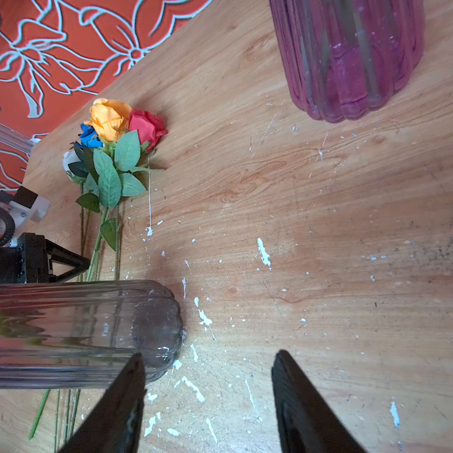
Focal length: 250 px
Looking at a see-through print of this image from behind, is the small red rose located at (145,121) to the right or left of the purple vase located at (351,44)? right
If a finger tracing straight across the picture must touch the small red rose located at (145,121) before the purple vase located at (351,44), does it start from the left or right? left
